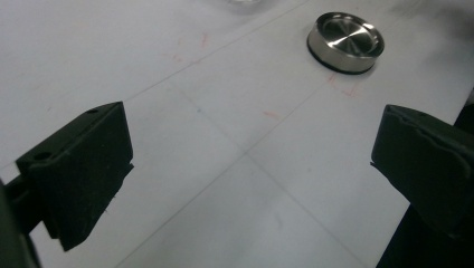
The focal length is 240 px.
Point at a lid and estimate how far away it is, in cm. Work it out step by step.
Position in the image: (344, 35)
Endpoints: (313, 27), (376, 59)
Apparent size = √((376 - 313)² + (59 - 27)²) = 71 px
True size ≈ 6.6 cm
Distance = focal length · true size / apparent size = 240 · 6.6 / 71 = 22.3 cm
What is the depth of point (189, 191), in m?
0.156
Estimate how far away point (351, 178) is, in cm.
17.8
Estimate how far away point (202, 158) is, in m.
0.170
